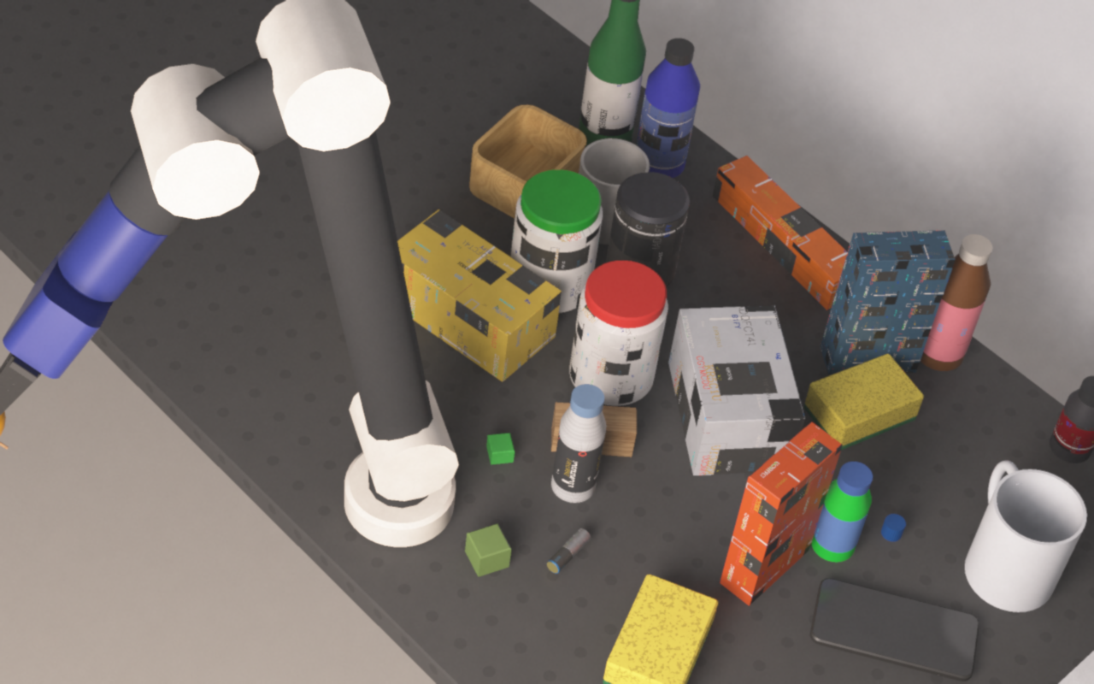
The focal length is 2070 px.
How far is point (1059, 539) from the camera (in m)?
1.936
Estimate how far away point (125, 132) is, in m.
2.240
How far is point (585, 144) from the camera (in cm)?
221.4
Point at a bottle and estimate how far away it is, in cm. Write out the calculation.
Pixel: (579, 445)
Opposite edges: (558, 439), (602, 446)
Size in the image = √((602 − 558)² + (446 − 439)²) = 45 px
Physical size ≈ 4.1 cm
Distance from the camera = focal length × physical size ÷ size in the image = 2070 × 4.1 ÷ 45 = 188.6 cm
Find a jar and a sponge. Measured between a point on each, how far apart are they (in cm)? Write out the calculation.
Jar: pixel (619, 331), depth ≈ 196.3 cm
Sponge: pixel (863, 401), depth ≈ 203.3 cm
Gap across the image ≈ 25.2 cm
Depth gap = 203.3 − 196.3 = 7.0 cm
Distance = √(gap across the image² + depth gap²) = √(25.2² + 7.0²) = 26.2 cm
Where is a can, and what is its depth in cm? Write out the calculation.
Pixel: (649, 222)
Opposite edges: (613, 219), (683, 233)
Size in the image = √((683 − 613)² + (233 − 219)²) = 71 px
Physical size ≈ 7.2 cm
Distance from the camera = focal length × physical size ÷ size in the image = 2070 × 7.2 ÷ 71 = 209.9 cm
